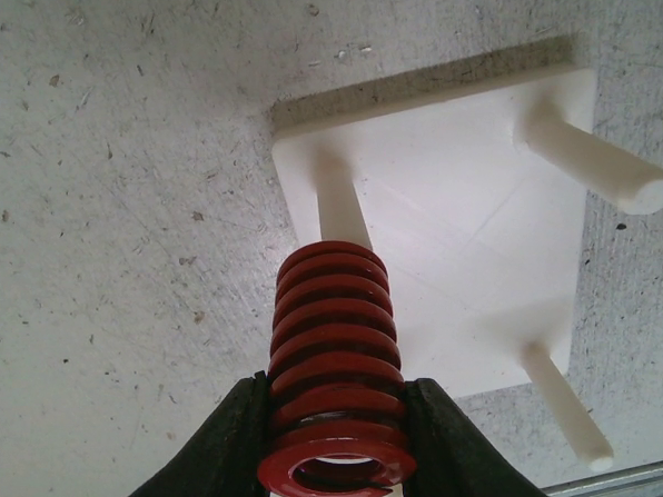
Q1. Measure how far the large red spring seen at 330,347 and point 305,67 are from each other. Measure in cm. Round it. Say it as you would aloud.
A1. Eleven centimetres

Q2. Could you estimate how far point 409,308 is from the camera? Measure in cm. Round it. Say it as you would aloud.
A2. Twenty centimetres

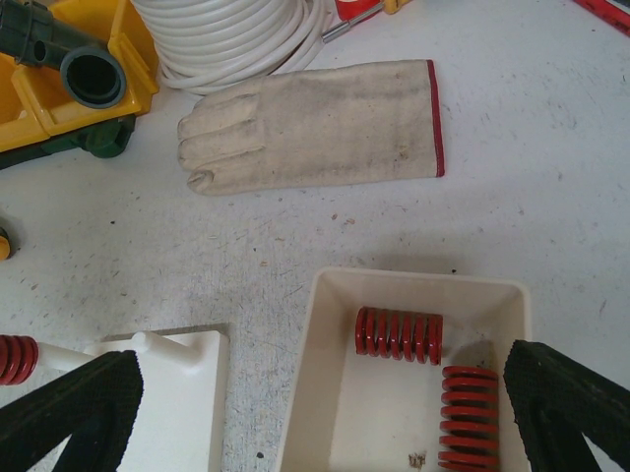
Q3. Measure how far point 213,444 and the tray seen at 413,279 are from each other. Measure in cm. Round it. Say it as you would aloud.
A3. Seventeen centimetres

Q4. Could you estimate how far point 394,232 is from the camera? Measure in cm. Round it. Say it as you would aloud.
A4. Twenty-nine centimetres

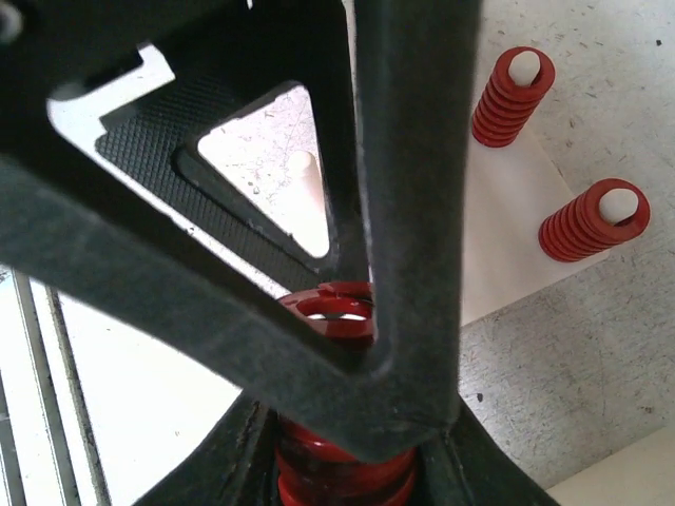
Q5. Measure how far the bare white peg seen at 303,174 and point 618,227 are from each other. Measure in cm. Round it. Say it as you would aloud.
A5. Fourteen centimetres

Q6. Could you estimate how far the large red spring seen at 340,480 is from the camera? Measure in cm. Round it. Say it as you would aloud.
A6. Seven centimetres

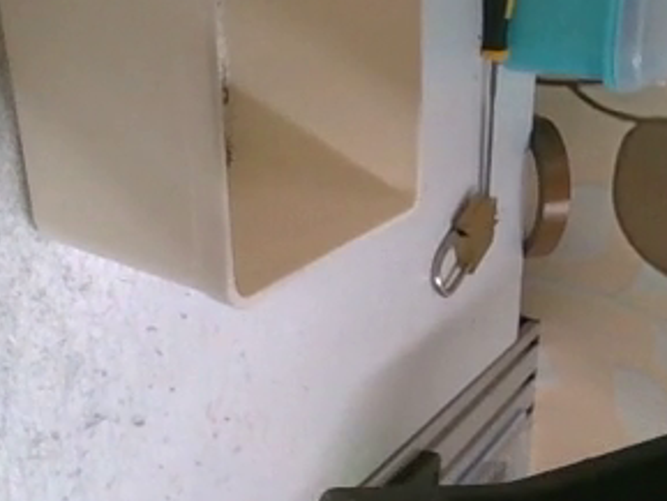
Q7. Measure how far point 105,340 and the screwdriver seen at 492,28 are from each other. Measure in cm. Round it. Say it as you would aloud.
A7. Thirty-three centimetres

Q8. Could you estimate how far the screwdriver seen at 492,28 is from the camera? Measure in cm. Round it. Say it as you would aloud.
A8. Fifty-three centimetres

